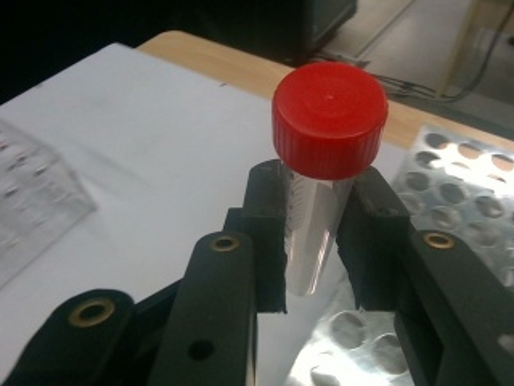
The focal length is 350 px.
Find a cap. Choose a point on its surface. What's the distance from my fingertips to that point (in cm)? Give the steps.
Where the fingertips would meet: pixel (313, 213), depth ≈ 11.2 cm
Cap: pixel (330, 100), depth ≈ 6.6 cm
Forward = object depth - fingertip depth = 6.6 - 11.2 = -4.6 cm
Right of the fingertips ≈ 0.0 cm
Down from the fingertips ≈ -2.4 cm
Distance = √(forward² + right² + down²) = √((-4.6)² + 0.0² + (-2.4)²) = 5.2 cm
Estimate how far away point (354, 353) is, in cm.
17.0
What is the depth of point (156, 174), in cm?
34.4
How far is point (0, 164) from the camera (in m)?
0.257
